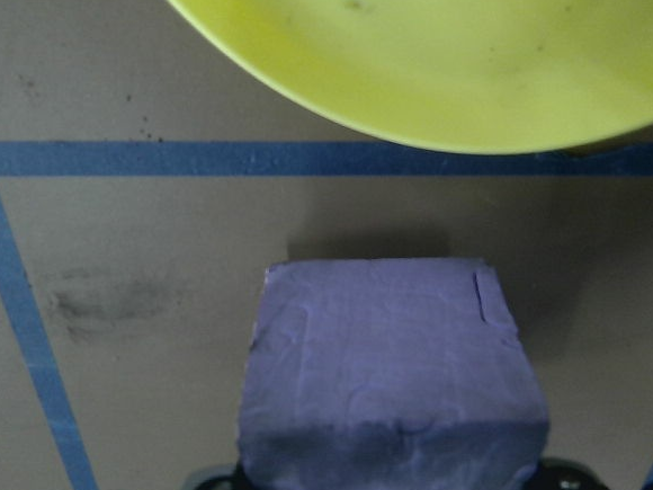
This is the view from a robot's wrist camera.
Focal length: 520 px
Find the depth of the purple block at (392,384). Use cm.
11.7 centimeters
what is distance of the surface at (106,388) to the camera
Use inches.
7.4 inches
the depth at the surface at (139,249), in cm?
15.9 centimeters
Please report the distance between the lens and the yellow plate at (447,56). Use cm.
12.6 centimeters
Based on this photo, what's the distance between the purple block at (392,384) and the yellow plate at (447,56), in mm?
79 millimeters
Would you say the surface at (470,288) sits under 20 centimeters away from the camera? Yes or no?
Yes
